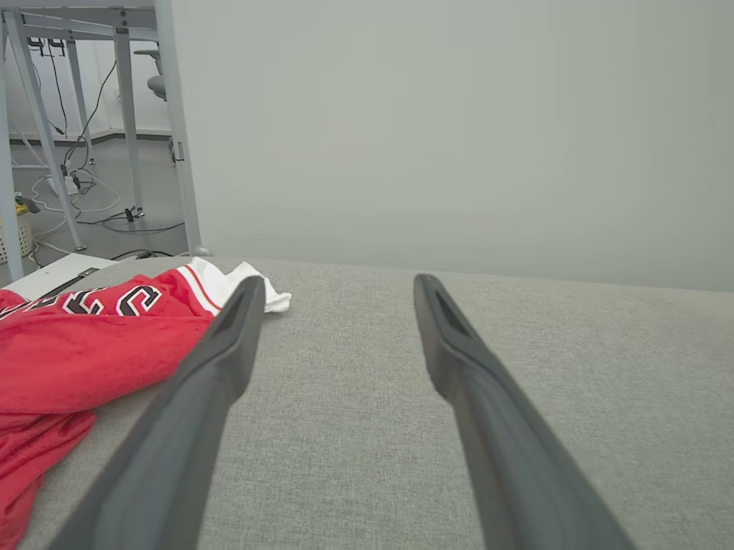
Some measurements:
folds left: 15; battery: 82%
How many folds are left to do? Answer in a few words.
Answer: 15 folds left
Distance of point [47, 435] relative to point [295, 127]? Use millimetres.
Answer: 544 mm
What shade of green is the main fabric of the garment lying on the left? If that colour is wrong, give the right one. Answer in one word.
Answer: Red
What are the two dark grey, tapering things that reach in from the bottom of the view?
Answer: They are the fingers of the gripper.
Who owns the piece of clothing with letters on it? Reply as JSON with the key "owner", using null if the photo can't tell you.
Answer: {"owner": null}
